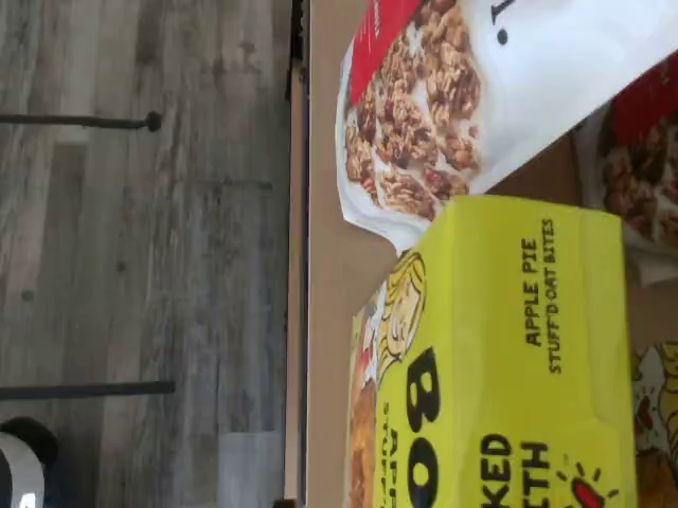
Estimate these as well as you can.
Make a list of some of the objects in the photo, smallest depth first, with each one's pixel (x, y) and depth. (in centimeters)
1. yellow snack box: [489, 367], 15.6 cm
2. white granola bag: [439, 101], 22.7 cm
3. white granola bag: [627, 149], 30.4 cm

